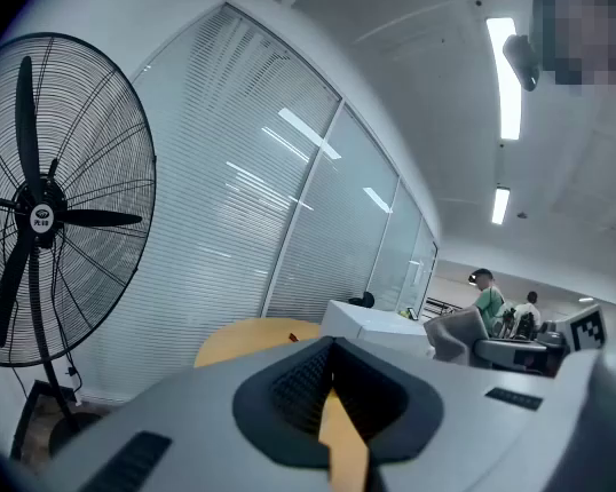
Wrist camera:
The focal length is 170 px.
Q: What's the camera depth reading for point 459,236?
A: 3.07m
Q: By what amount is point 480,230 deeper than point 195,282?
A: 1.92m
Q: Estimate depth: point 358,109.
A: 1.21m
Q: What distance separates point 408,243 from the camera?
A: 2.12m
